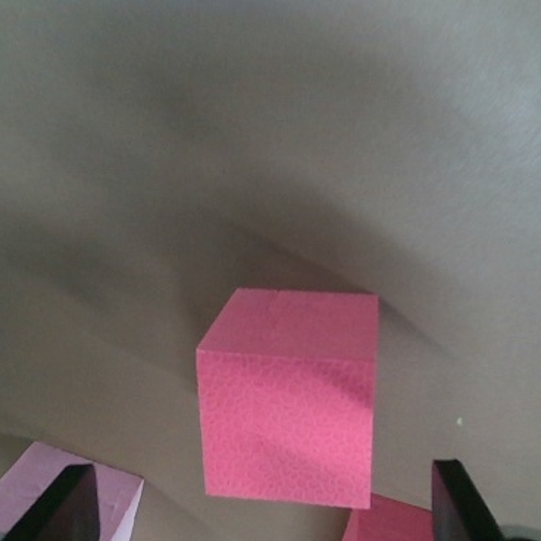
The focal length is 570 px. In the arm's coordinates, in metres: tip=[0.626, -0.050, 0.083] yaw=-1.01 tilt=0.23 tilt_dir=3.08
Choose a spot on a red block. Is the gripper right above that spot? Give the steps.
Red block: at (285, 360)
Going straight down, the gripper lands at: (282, 410)
Gap right in the image ≈ 0.002 m
Gap up in the image ≈ 0.019 m
Image right, in the arm's axes = (cos(yaw), sin(yaw)) = (cos(-1.01), sin(-1.01)) = (0.532, -0.847)
Image up, in the arm's axes = (-sin(yaw), cos(yaw)) = (0.847, 0.532)
Move = gap right × image right + gap up × image up = 0.002 × (0.532, -0.847) + 0.019 × (0.847, 0.532) = (0.017, 0.008) m
Goal = tip + move = (0.626, -0.050) + (0.017, 0.008) = (0.643, -0.042) m
Length of the move = √(0.017² + 0.008²) = 0.019 m
Lined up (within 0.02 m)? 0.019 < 0.02, so yes
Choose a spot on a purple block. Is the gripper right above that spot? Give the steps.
Purple block: at (3, 504)
Going straight down, the gripper lands at: (282, 410)
Gap right in the image ≈ -0.127 m
Gap up in the image ≈ -0.067 m
Image right, in the arm's axes = (cos(yaw), sin(yaw)) = (cos(-1.01), sin(-1.01)) = (0.532, -0.847)
Image up, in the arm's axes = (-sin(yaw), cos(yaw)) = (0.847, 0.532)
Move = gap right × image right + gap up × image up = -0.127 × (0.532, -0.847) + (-0.067) × (0.847, 0.532) = (-0.124, 0.072) m
Goal = tip + move = (0.626, -0.050) + (-0.124, 0.072) = (0.502, 0.022) m
Length of the move = √((-0.124)² + 0.072²) = 0.143 m
Lined up (within 0.02 m)? 0.143 ≥ 0.02, so no
